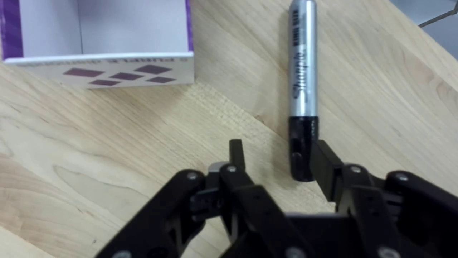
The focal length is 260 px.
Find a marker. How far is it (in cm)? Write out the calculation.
Pixel: (309, 109)
Edge pixels: (290, 90), (317, 90)
Apparent size = 317 - 290 = 27 px
Physical size ≈ 2.0 cm
Distance from the camera = focal length · physical size / apparent size = 260 · 2.0 / 27 = 19.3 cm
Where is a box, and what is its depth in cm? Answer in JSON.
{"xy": [94, 43], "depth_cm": 18.8}
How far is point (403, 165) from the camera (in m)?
0.23
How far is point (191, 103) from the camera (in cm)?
20.1
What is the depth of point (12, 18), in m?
0.11
